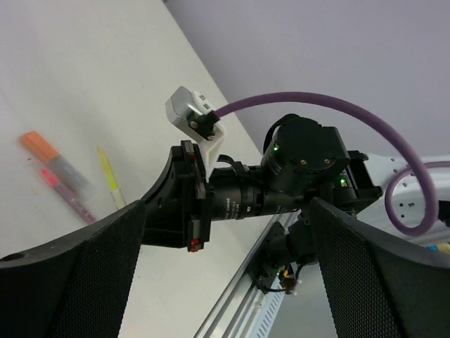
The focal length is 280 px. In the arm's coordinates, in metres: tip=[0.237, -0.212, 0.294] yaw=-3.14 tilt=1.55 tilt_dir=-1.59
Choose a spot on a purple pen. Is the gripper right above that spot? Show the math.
Purple pen: pixel (63, 191)
Going straight down, the gripper lands at: (54, 299)
Gap right in the picture ≈ -0.038 m (as if seen from straight overhead; perspective puts the point's pixel right of the landing spot)
Gap up in the picture ≈ 0.126 m
Picture right, in the arm's axes = (cos(yaw), sin(yaw)) = (cos(-3.14), sin(-3.14)) = (-1.000, -0.002)
Picture up, in the arm's axes = (-sin(yaw), cos(yaw)) = (0.002, -1.000)
Move = gap right × picture right + gap up × picture up = -0.038 × (-1.000, -0.002) + 0.126 × (0.002, -1.000) = (0.038, -0.126) m
Goal = tip + move = (0.237, -0.212) + (0.038, -0.126) = (0.275, -0.338) m
Distance to move = √(0.038² + (-0.126)²) = 0.132 m
Lined up (within 0.02 m)? 0.132 ≥ 0.02, so no
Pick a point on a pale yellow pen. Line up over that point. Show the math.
Pale yellow pen: pixel (116, 193)
Going straight down, the gripper lands at: (54, 299)
Gap right in the picture ≈ 0.032 m
Gap up in the picture ≈ 0.160 m
Picture right, in the arm's axes = (cos(yaw), sin(yaw)) = (cos(-3.14), sin(-3.14)) = (-1.000, -0.002)
Picture up, in the arm's axes = (-sin(yaw), cos(yaw)) = (0.002, -1.000)
Move = gap right × picture right + gap up × picture up = 0.032 × (-1.000, -0.002) + 0.160 × (0.002, -1.000) = (-0.032, -0.160) m
Goal = tip + move = (0.237, -0.212) + (-0.032, -0.160) = (0.205, -0.372) m
Distance to move = √((-0.032)² + (-0.160)²) = 0.163 m
Lined up already (within 0.02 m)? 0.163 ≥ 0.02, so no
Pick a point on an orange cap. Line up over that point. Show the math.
Orange cap: pixel (31, 140)
Going straight down, the gripper lands at: (54, 299)
Gap right in the picture ≈ -0.098 m
Gap up in the picture ≈ 0.174 m
Picture right, in the arm's axes = (cos(yaw), sin(yaw)) = (cos(-3.14), sin(-3.14)) = (-1.000, -0.002)
Picture up, in the arm's axes = (-sin(yaw), cos(yaw)) = (0.002, -1.000)
Move = gap right × picture right + gap up × picture up = -0.098 × (-1.000, -0.002) + 0.174 × (0.002, -1.000) = (0.098, -0.174) m
Goal = tip + move = (0.237, -0.212) + (0.098, -0.174) = (0.335, -0.386) m
Distance to move = √(0.098² + (-0.174)²) = 0.200 m
Lined up already (within 0.02 m)? 0.200 ≥ 0.02, so no
